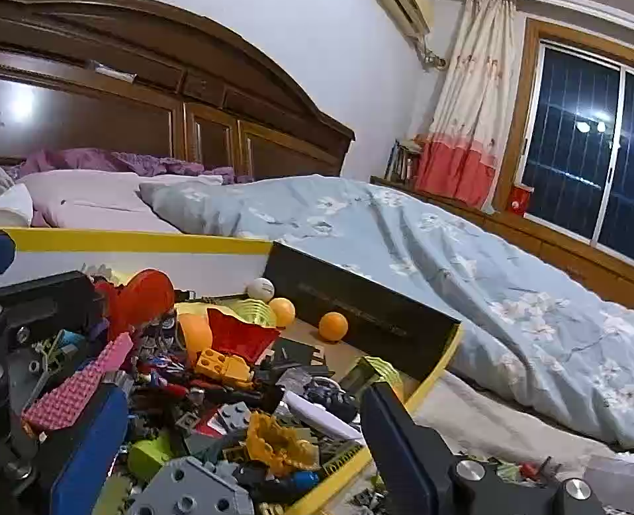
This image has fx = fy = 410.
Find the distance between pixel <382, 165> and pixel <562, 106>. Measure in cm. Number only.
150.0
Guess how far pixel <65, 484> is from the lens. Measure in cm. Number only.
6.4
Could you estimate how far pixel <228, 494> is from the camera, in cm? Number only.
13.1
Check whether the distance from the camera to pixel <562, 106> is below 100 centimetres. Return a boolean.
false
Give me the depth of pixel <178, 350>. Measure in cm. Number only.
23.4
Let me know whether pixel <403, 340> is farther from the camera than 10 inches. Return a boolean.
true
